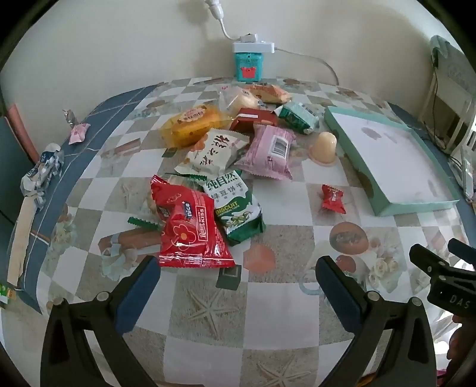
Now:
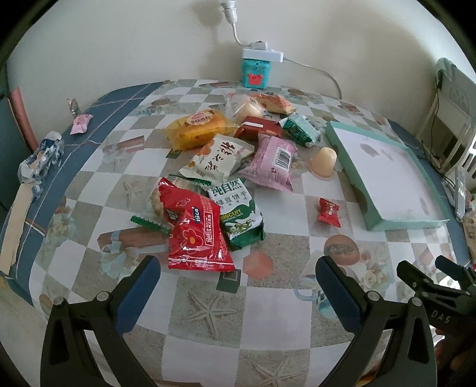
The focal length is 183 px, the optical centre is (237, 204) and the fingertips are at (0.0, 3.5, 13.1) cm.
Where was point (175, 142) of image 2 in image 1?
[170, 140]
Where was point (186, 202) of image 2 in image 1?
[177, 198]
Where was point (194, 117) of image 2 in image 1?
[187, 114]
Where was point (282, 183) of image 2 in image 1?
[280, 171]
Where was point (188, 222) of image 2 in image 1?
[179, 218]
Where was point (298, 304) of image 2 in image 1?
[304, 299]
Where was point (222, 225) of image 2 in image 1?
[217, 219]
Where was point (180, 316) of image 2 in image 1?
[179, 315]
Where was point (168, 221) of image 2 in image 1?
[162, 219]
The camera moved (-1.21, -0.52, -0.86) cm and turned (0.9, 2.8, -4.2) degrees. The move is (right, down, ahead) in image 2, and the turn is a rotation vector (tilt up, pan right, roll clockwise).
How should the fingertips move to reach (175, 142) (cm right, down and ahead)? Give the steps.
In image 1: (170, 140)
Lens distortion: too large to triangulate
Depth ≈ 25.0 cm
Right of the camera ≈ -9.1 cm
Down from the camera ≈ -9.3 cm
From the fingertips = (right, down, depth) - fingertips = (-9.1, -9.3, 25.0) - (0.0, 3.5, 13.1) = (-9.1, -12.8, 11.9) cm
Would the fingertips close on that exact spot? no
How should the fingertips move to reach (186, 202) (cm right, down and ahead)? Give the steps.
In image 1: (177, 198)
Lens distortion: small
With the camera's turn undone = (177, 198) rotated by (-0.9, -2.8, 4.2) degrees = (167, 196)
Disparity in x = 167 - 186 = -19 px
Pixels from centre = 167 - 237 = -70 px
Depth = (focal length * move right - pixels from centre * move ahead) / disparity = (183 * (-1.21) - (-70) * (-0.86)) / (-19) = (-221.43 - 60.2) / (-19) = -281.63 / (-19) = 14.8 cm
Right of the camera = (x - centre x) * depth / focal length = (186 - 237) * 14.8 / 183 = -4.1 cm
Down from the camera = (y - centre y) * depth / focal length = (202 - 204) * 14.8 / 183 = -0.2 cm
From the fingertips = (right, down, depth) - fingertips = (-4.1, -0.2, 14.8) - (0.0, 3.5, 13.1) = (-4.1, -3.7, 1.7) cm
Would the fingertips close on that exact spot? no
